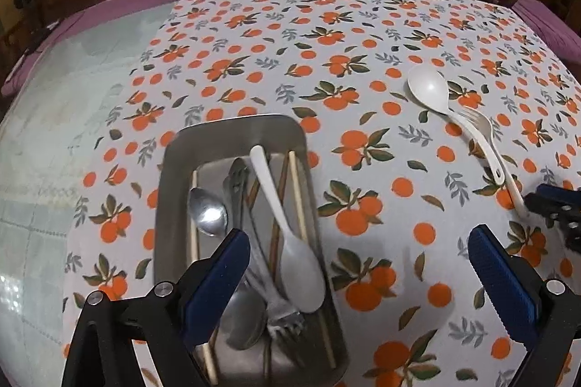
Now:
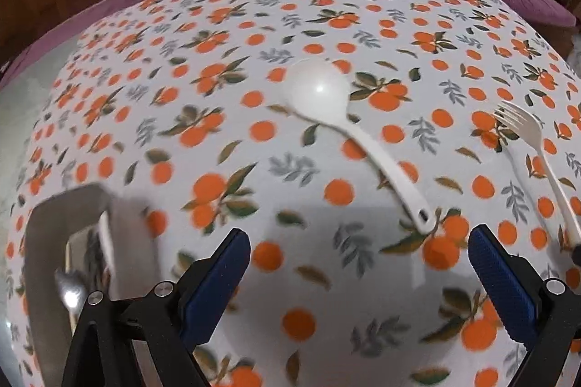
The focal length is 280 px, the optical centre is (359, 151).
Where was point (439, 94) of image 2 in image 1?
[501, 104]
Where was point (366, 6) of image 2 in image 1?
[445, 32]
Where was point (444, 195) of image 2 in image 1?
[507, 165]
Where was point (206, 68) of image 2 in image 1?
[333, 57]
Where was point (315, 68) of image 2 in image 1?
[425, 73]
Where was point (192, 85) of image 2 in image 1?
[324, 67]
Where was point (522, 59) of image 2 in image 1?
[555, 88]
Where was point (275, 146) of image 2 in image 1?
[401, 120]
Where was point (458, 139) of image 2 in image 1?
[514, 134]
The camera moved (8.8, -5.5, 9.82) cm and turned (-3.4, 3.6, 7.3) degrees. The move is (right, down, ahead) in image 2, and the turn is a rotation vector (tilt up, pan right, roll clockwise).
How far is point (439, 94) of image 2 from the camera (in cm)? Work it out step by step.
In image 1: (501, 104)
Lens distortion: too large to triangulate
Depth ≈ 26.4 cm
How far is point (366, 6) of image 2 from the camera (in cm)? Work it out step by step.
In image 1: (445, 32)
Lens distortion: too large to triangulate
Depth ≈ 35.3 cm
